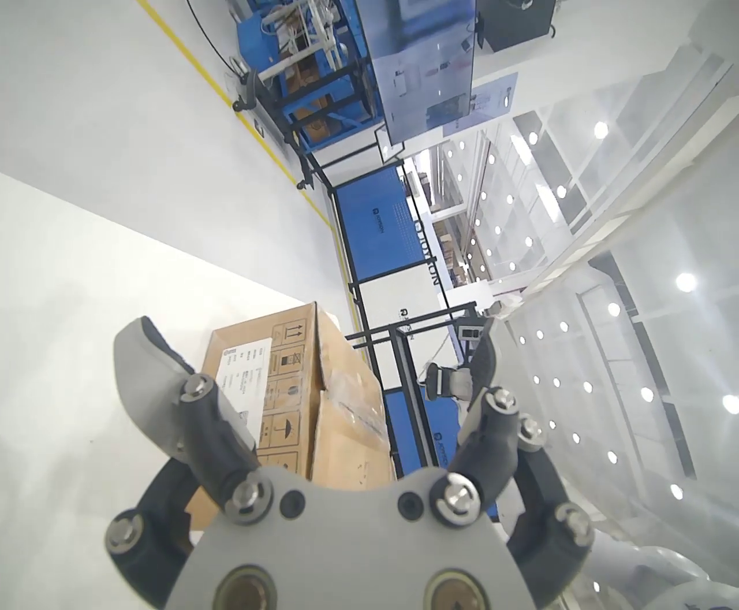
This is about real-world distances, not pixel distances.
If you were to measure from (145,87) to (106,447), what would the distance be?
1644mm

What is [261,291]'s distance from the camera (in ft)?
1.78

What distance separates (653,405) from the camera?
3.57 metres

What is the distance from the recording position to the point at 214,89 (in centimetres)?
173.6

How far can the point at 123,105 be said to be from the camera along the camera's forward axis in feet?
3.39

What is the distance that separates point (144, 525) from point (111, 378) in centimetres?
25.5

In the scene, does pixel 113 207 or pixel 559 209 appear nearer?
pixel 113 207

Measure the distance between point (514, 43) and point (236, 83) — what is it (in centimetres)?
258.6

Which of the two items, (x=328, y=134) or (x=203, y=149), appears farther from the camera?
(x=328, y=134)

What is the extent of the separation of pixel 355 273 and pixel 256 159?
1.81 metres

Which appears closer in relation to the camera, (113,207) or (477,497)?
(477,497)

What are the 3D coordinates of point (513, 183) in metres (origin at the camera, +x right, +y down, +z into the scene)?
(2.799, -2.207, 4.706)

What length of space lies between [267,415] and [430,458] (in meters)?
1.23

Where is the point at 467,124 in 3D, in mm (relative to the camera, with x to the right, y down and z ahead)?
(1356, -2200, 3186)

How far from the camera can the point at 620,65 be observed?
246.9 cm

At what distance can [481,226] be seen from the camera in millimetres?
5734

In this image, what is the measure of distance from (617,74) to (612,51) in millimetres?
362

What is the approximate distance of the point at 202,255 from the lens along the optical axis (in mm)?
1261

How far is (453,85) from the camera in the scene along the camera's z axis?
231.0 centimetres

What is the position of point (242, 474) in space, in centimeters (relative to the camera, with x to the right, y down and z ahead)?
(-2.6, 3.8, 6.3)

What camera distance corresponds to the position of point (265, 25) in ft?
7.57

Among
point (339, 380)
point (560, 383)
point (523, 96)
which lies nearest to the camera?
point (339, 380)

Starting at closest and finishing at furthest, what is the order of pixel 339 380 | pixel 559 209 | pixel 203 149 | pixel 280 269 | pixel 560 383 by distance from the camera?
pixel 339 380 → pixel 203 149 → pixel 280 269 → pixel 559 209 → pixel 560 383
